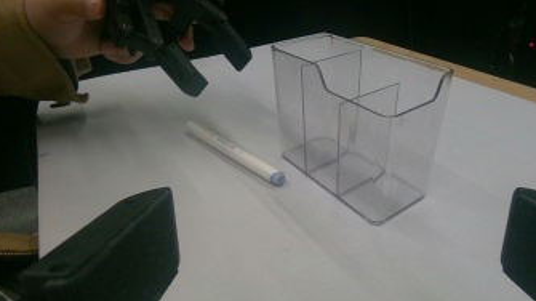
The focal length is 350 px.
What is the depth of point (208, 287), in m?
0.211
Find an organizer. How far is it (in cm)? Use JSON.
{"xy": [351, 152], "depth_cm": 23.8}
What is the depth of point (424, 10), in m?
1.669
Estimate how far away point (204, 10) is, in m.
0.308
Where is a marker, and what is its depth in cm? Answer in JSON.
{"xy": [253, 165], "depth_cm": 30.0}
